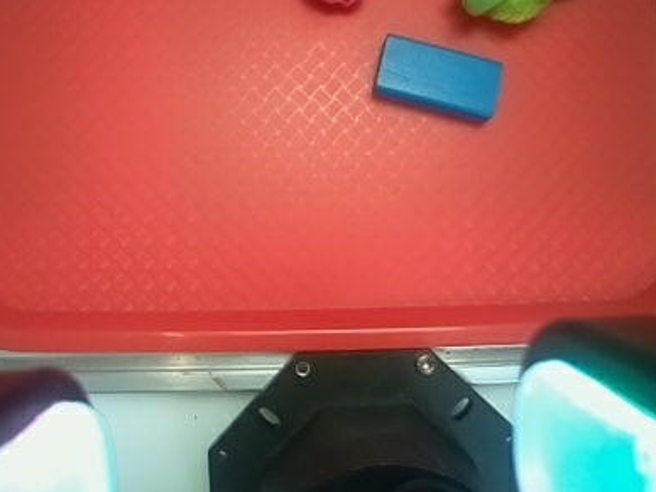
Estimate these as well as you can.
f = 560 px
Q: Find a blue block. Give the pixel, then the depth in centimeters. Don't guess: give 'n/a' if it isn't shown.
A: <440, 76>, 28.1 centimeters
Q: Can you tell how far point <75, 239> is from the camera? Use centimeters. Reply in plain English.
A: The depth is 29.0 centimeters.
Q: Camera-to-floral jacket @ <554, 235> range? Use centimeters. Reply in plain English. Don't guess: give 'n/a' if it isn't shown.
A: n/a
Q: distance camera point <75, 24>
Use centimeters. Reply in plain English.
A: Around 29.0 centimeters.
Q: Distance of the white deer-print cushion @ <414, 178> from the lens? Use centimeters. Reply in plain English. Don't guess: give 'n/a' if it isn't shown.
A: n/a
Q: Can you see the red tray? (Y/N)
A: Y
